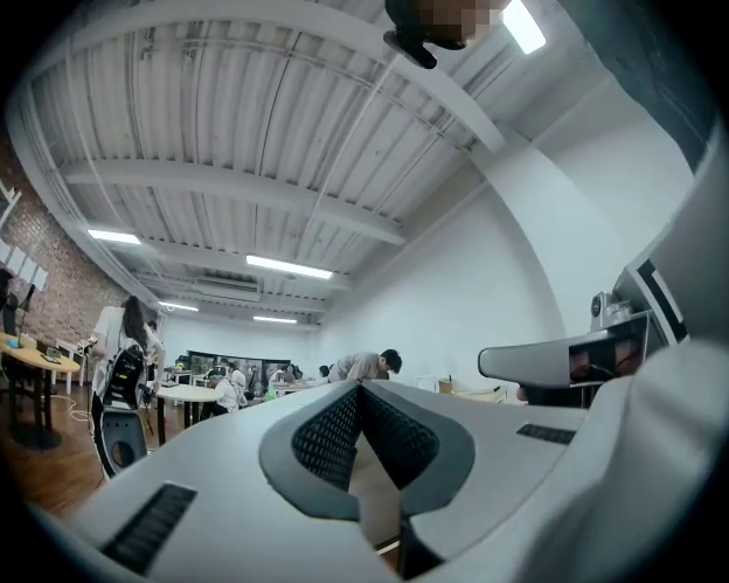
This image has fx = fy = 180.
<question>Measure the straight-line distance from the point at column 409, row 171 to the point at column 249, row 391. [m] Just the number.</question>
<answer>5.387</answer>
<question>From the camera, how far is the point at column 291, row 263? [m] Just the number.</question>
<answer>2.315</answer>
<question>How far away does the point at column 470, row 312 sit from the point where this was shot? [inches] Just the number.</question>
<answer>65.9</answer>
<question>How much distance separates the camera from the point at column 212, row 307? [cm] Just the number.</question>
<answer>419.6</answer>
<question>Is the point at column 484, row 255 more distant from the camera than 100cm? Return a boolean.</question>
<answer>True</answer>
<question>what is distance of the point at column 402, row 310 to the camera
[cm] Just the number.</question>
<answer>257.8</answer>
